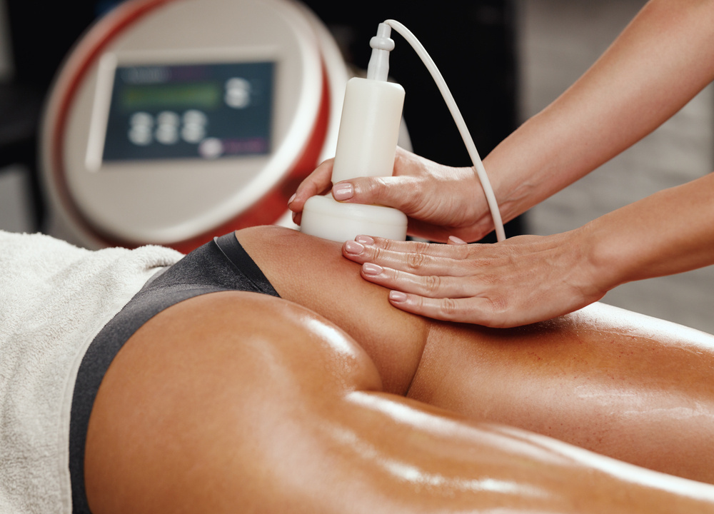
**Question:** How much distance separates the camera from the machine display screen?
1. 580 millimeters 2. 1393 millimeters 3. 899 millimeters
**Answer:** 3. 899 millimeters

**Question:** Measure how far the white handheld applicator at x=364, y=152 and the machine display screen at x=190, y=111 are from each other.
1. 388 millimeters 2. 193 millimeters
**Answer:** 1. 388 millimeters

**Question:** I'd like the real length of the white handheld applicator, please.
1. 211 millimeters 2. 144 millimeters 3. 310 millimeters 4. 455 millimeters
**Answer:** 2. 144 millimeters

